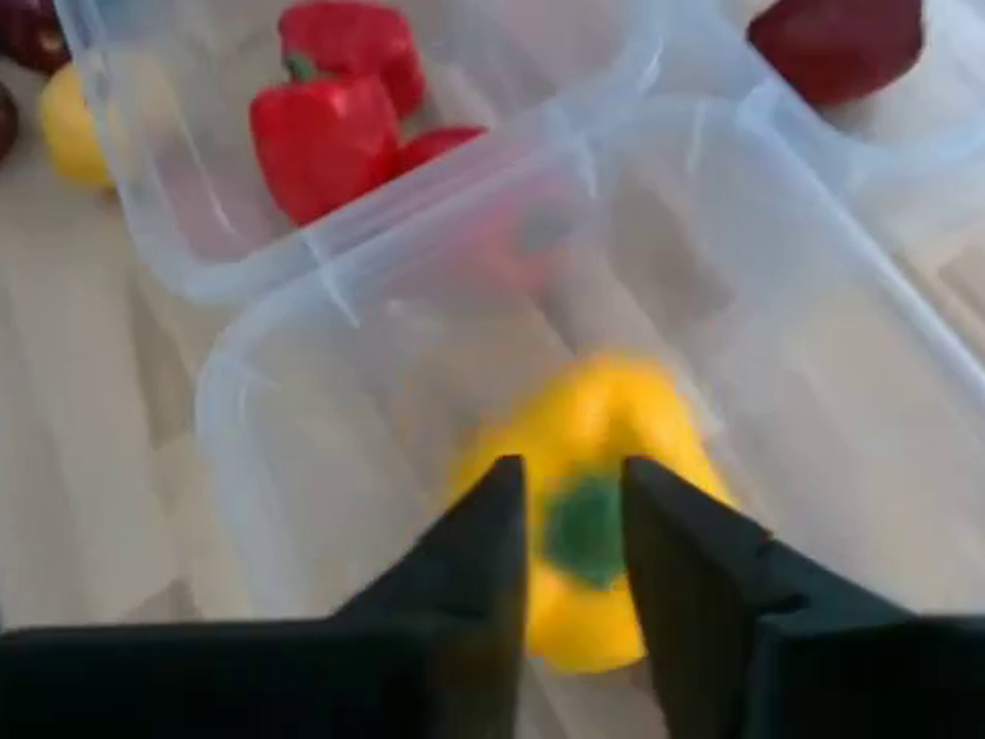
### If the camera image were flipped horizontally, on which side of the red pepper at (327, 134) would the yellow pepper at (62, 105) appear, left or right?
right

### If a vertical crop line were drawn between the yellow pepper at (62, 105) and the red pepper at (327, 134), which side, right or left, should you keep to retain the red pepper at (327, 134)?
right

